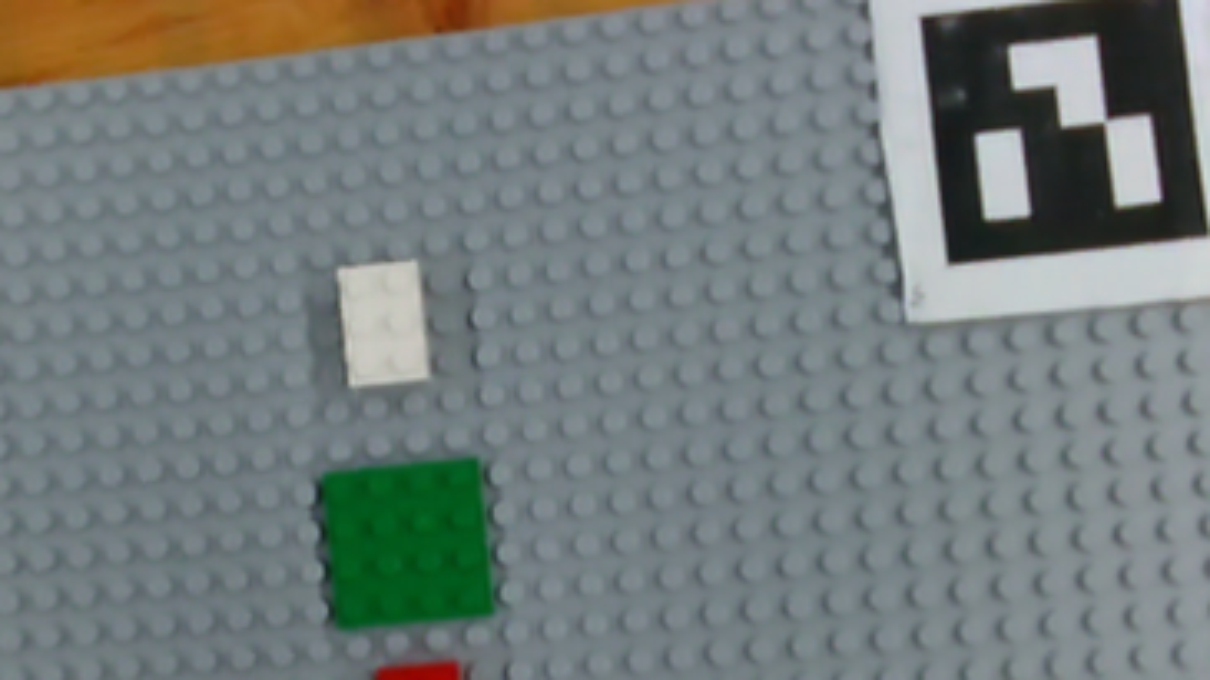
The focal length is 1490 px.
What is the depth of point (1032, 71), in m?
0.294
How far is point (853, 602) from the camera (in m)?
0.293
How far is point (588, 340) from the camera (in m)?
0.301
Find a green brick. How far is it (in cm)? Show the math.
Location: (406, 542)
Edge pixels: (400, 465), (415, 620)
Apparent size = sqrt((415 - 400)^2 + (620 - 465)^2) = 156 px
Real size: about 3.1 cm
Distance = focal length * real size / apparent size = 1490 * 3.1 / 156 = 29.6 cm
